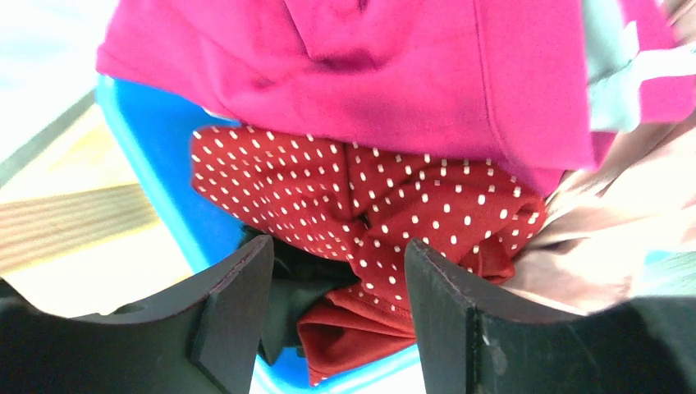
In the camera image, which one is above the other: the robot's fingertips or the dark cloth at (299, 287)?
the robot's fingertips

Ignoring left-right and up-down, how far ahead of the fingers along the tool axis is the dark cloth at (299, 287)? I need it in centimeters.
4.0

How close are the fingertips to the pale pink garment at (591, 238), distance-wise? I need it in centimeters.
14.4

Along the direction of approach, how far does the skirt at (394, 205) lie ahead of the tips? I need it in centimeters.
4.3

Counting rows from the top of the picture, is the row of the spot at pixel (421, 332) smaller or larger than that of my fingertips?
larger

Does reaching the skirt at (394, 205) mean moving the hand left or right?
right

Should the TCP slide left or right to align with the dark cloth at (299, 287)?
left

